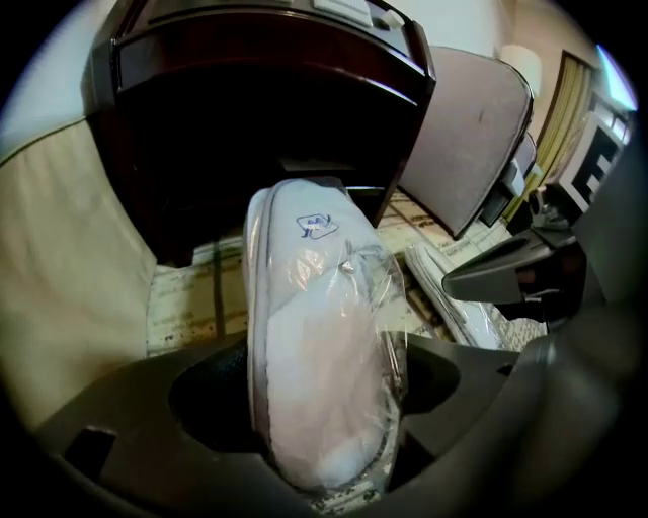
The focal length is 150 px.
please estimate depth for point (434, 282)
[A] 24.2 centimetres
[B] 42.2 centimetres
A
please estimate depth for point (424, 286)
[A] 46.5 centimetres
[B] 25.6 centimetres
B
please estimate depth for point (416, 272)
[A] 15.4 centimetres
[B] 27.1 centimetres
B
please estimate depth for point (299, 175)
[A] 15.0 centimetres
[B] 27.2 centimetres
B
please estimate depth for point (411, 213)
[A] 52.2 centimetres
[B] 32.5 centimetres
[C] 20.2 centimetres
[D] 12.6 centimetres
A
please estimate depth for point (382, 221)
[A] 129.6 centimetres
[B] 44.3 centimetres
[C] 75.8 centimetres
B
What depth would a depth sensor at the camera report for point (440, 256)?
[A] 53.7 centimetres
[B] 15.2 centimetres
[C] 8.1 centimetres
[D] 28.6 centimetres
D
